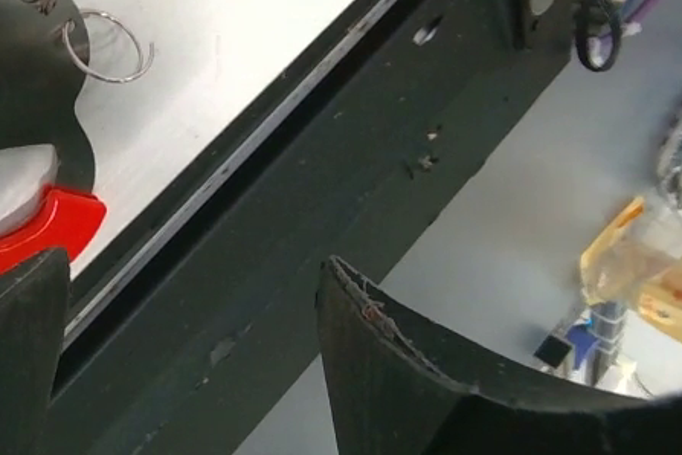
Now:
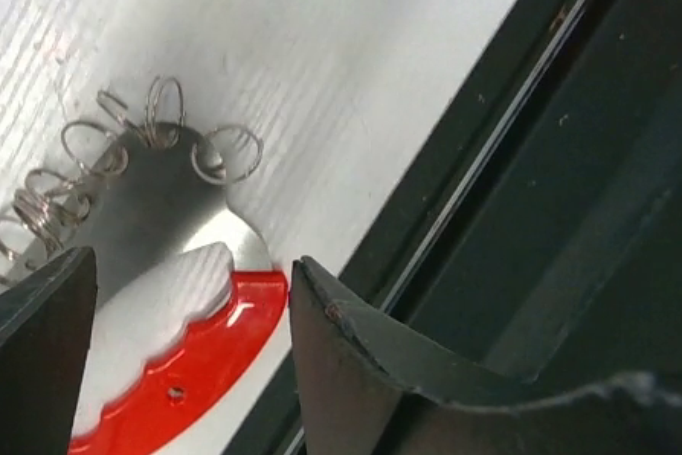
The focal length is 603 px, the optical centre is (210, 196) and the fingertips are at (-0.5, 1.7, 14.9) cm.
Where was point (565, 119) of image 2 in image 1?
[338, 116]
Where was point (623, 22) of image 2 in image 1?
[391, 53]
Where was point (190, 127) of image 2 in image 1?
out of view
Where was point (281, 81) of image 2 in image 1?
out of view
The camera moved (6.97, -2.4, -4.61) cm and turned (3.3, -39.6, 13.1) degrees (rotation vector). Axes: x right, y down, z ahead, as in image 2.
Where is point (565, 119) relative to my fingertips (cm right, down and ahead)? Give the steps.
In image 1: (338, 116)
Lens distortion: small
With the camera's turn undone = (338, 116) rotated by (-3.3, 39.6, -13.1) degrees = (920, 11)
Shift in x = 920 - 565 = 355 px
Pixels from centre = 920 - 210 = 710 px
Depth = (focal length * move right - pixels from centre * move ahead) / shift = (603 * 6.97 - 710 * (-4.61)) / 355 = (4202.91 - (-3273.1)) / 355 = 7476.01 / 355 = 21.1 cm
Right of the camera = (x - centre x) * depth / focal length = (565 - 210) * 21.1 / 603 = 12.4 cm
Down from the camera = (y - centre y) * depth / focal length = (119 - 196) * 21.1 / 603 = -2.7 cm
Offset = (right, down, depth) - fingertips = (12.4, -2.7, 21.1) - (-0.5, 1.7, 14.9) = (12.9, -4.4, 6.2) cm
Between the fingers? no
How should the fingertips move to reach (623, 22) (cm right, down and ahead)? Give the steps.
In image 1: (391, 53)
Lens distortion: small
With the camera's turn undone = (391, 53) rotated by (-3.3, 39.6, -13.1) degrees = (1014, -121)
Shift in x = 1014 - 623 = 391 px
Pixels from centre = 1014 - 210 = 804 px
Depth = (focal length * move right - pixels from centre * move ahead) / shift = (603 * 6.97 - 804 * (-4.61)) / 391 = (4202.91 - (-3706.44)) / 391 = 7909.35 / 391 = 20.2 cm
Right of the camera ≈ 14.1 cm
Down from the camera ≈ -5.9 cm
Offset = (right, down, depth) - fingertips = (14.1, -5.9, 20.2) - (-0.5, 1.7, 14.9) = (14.6, -7.6, 5.3) cm
Between the fingers? no
